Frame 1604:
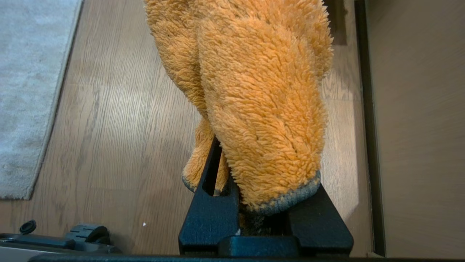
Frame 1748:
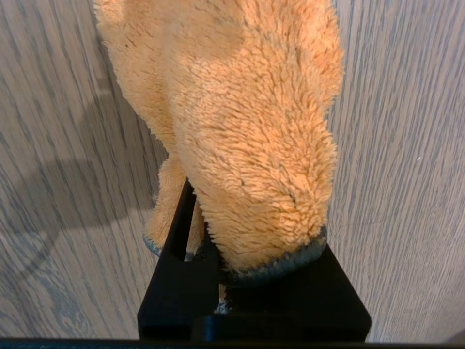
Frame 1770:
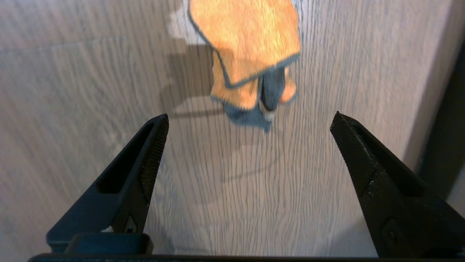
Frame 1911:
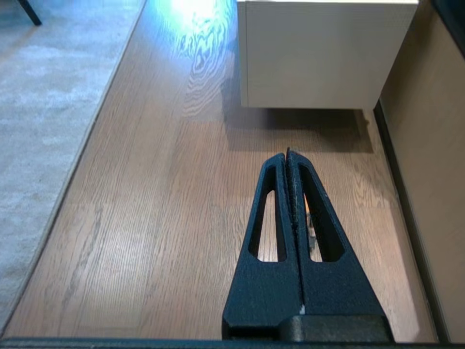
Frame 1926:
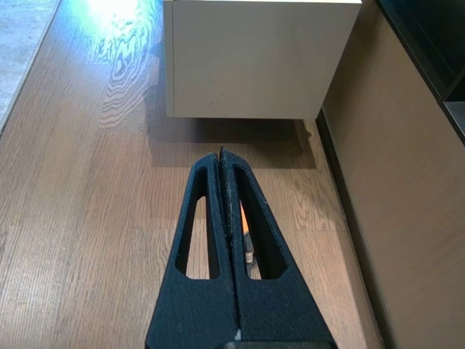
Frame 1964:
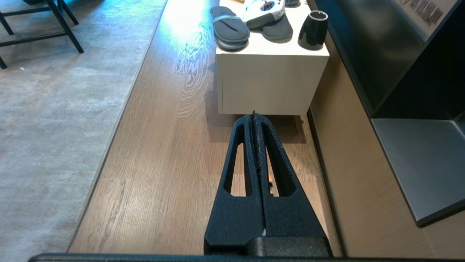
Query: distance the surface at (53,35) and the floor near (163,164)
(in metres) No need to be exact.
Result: 1.04 m
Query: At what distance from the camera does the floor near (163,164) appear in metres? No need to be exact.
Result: 0.97 m
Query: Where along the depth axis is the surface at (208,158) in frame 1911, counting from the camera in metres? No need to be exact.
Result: 0.93 m
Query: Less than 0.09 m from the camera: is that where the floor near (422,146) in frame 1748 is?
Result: No
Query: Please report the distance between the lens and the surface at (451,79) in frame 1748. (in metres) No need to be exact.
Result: 0.19 m
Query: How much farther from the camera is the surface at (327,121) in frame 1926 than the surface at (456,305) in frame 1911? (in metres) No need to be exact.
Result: 0.45 m
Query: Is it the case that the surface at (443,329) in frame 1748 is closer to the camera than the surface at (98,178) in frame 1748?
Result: No
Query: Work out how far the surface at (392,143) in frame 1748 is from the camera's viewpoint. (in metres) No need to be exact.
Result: 0.20 m
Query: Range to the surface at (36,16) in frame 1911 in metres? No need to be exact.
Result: 1.33 m
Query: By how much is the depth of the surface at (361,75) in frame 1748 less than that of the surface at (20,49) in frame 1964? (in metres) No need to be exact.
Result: 1.25 m
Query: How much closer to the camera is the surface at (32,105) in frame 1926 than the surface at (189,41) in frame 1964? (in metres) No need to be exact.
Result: 0.51 m
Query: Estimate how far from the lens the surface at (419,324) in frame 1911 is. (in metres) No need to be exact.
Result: 0.64 m
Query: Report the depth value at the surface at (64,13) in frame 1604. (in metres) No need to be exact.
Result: 0.76 m
